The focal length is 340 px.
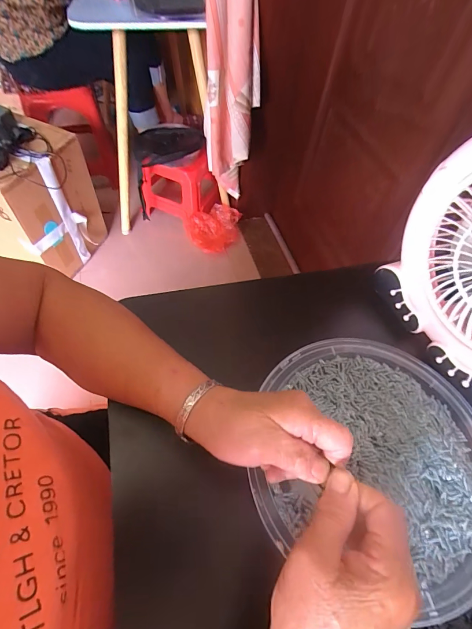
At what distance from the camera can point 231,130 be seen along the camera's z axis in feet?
3.646

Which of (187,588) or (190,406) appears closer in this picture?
(190,406)

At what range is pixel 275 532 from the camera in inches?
11.13

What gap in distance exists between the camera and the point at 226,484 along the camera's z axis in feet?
1.575

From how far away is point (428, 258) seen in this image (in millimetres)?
376

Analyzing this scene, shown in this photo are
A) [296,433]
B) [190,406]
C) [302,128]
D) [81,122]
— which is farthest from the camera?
[81,122]

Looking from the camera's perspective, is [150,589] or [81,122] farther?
[81,122]

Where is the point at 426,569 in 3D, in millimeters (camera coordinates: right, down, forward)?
(157, 211, 279)

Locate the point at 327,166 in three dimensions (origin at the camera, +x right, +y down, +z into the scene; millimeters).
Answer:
(337, -543, 1240)

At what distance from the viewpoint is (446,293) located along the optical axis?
363 millimetres

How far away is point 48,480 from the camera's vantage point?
257 mm

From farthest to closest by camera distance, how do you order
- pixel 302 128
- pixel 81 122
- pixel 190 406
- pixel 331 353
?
pixel 81 122
pixel 302 128
pixel 331 353
pixel 190 406

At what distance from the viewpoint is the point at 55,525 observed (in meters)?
0.246

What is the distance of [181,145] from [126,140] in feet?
0.704

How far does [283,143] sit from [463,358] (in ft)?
3.824

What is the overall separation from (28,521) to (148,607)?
306 mm

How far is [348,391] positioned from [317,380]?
0.110 ft

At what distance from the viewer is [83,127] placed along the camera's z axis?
4.580 feet

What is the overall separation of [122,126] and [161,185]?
0.851 ft

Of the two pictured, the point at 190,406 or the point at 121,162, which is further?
the point at 121,162

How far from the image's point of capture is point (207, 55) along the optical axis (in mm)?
1400

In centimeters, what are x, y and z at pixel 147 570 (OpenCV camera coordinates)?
(-11.9, 34.4, 45.2)

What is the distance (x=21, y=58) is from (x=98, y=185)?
507 millimetres
